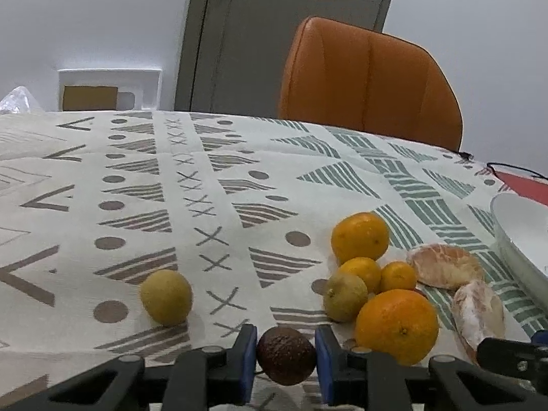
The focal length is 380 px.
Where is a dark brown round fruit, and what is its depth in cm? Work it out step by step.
Pixel: (285, 355)
Endpoints: (263, 333), (307, 377)
Span in the image = sqrt((307 - 263)^2 + (377 - 333)^2) = 62 px
Actual span: about 2.2 cm
Distance = focal length * actual span / span in the image = 380 * 2.2 / 62 = 13.5 cm
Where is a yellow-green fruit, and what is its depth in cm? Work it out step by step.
Pixel: (166, 297)
Endpoints: (150, 275), (185, 321)
Span in the image = sqrt((185 - 150)^2 + (321 - 275)^2) = 58 px
Actual span: about 2.8 cm
Distance = focal length * actual span / span in the image = 380 * 2.8 / 58 = 18.3 cm
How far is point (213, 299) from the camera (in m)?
0.20
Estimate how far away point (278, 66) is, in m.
1.54
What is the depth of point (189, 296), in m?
0.18
